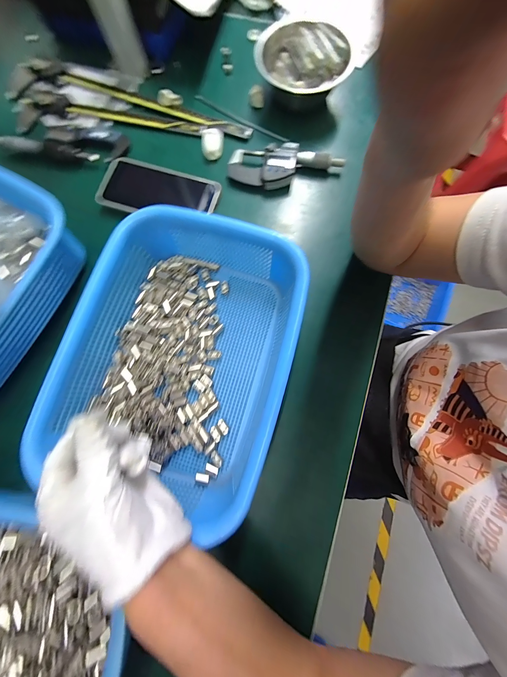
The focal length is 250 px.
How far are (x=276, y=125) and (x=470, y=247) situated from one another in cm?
34.8

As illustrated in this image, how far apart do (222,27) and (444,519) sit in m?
0.736

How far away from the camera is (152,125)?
36.3cm

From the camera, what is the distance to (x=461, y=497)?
0.185 m

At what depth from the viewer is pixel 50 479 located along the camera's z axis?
0.528 feet

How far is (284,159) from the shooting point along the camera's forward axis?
321 millimetres

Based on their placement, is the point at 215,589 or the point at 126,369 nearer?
the point at 215,589

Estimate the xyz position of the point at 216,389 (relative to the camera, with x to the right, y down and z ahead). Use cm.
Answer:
(-4.2, 5.8, 28.3)

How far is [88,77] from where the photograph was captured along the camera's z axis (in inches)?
15.24

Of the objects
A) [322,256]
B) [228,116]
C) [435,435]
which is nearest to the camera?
[435,435]

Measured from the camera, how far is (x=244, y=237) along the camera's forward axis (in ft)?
0.823

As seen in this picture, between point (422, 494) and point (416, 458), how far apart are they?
0.029m

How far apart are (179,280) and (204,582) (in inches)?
11.07

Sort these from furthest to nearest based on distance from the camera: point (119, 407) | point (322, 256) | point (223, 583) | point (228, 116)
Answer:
1. point (228, 116)
2. point (322, 256)
3. point (119, 407)
4. point (223, 583)

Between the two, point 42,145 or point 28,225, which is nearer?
point 28,225

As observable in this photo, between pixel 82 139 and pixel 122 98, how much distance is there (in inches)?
3.83

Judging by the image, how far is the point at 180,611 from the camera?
15.8 centimetres

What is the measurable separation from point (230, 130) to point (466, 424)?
0.454 meters

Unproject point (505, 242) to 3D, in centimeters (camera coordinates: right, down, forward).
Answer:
(18.0, -6.9, 17.6)

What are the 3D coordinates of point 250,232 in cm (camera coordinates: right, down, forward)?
(-0.3, -10.7, 24.7)

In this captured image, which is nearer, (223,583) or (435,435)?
(223,583)

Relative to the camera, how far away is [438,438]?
0.223 meters

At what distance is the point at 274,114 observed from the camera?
0.366m
